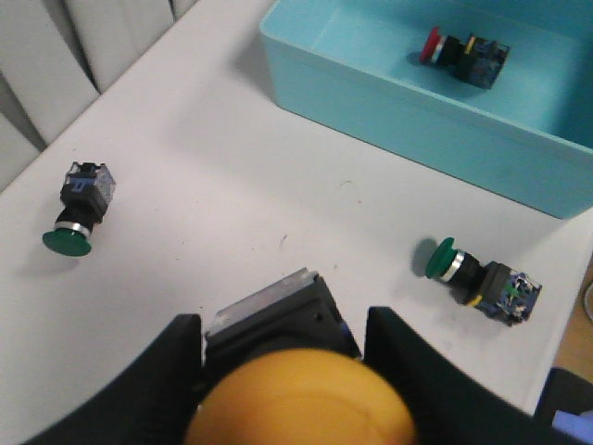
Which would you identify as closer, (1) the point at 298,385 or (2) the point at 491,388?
(1) the point at 298,385

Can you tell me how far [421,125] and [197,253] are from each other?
0.21 metres

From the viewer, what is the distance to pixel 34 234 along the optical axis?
390 millimetres

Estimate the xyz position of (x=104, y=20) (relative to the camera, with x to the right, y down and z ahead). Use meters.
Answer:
(-0.171, -0.161, 0.406)

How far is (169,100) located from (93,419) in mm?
428

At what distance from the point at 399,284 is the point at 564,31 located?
1.108 feet

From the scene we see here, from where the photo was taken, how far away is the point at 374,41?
48.7 cm

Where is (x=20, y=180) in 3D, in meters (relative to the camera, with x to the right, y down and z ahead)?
(-0.249, -0.020, 0.413)

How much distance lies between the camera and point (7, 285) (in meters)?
0.37

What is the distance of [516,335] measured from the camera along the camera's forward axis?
352 mm

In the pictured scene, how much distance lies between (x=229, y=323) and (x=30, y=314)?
322 millimetres

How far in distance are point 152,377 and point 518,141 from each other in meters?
0.32

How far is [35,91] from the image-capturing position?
380mm

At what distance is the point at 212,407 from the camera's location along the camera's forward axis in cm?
7.3

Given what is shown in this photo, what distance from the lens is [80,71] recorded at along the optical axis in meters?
0.41

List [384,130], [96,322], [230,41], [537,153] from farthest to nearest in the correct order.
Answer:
1. [230,41]
2. [384,130]
3. [96,322]
4. [537,153]

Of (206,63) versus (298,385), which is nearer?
(298,385)

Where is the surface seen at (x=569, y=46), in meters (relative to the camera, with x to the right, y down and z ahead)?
(0.285, -0.163, 0.479)

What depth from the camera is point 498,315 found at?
1.126ft

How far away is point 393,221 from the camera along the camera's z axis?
0.40 metres

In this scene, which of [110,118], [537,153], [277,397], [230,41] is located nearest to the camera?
[277,397]
